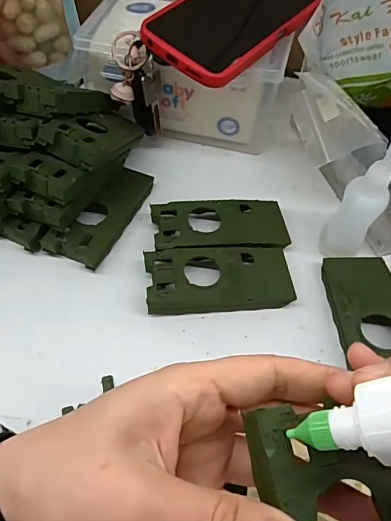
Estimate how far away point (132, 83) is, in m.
0.346
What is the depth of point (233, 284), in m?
0.301
